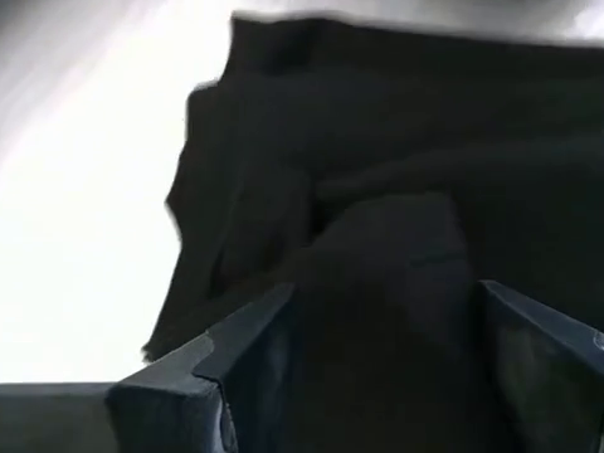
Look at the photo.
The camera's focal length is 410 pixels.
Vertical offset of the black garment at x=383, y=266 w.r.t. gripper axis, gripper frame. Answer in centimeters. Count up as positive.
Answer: +0.9
